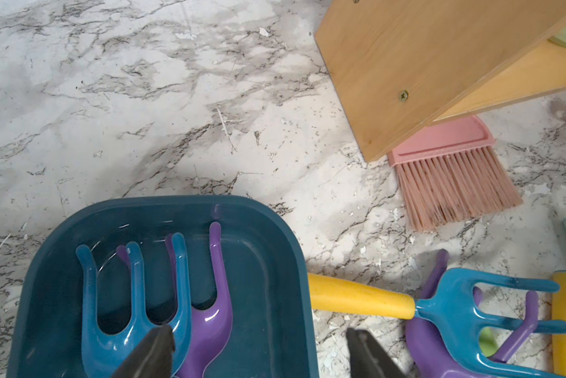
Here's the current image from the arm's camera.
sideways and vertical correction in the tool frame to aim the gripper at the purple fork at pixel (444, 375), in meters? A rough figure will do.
Right 0.14 meters, down 0.15 meters

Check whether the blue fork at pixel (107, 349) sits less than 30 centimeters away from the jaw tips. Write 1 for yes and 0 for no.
1

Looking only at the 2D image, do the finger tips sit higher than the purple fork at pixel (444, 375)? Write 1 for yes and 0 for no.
1

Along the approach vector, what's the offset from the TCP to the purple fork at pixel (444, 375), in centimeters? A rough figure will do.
Roughly 8 centimeters

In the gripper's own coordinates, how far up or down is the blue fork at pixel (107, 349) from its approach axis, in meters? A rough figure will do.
Down 0.09 meters

